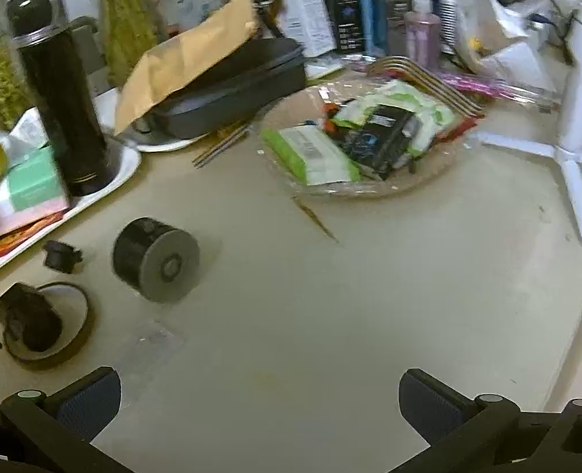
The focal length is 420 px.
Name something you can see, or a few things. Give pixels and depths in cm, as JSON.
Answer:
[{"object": "cylinder", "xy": [156, 257], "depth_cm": 29.4}, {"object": "white tripod", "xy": [575, 112], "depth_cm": 34.7}]

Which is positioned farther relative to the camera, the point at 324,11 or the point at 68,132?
the point at 324,11

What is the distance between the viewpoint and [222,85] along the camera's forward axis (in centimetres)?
45.7

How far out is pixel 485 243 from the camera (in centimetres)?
34.1

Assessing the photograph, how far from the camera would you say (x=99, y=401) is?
3.95 inches

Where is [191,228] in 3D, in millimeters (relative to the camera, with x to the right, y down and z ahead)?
(-92, -8, 390)

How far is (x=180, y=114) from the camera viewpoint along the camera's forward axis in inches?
17.66

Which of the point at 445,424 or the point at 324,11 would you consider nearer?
the point at 445,424

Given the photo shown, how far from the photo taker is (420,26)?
1.811 feet

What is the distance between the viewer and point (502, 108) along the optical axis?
504mm

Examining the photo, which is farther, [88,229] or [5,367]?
[88,229]

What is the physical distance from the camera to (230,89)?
1.508 ft

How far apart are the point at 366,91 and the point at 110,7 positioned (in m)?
0.392

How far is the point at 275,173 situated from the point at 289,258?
11.6 centimetres

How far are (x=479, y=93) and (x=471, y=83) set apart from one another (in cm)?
2.2

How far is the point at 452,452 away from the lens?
0.065 metres

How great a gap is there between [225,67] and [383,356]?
14.41 inches

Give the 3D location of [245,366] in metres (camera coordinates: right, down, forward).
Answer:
(-0.030, 0.087, 0.276)
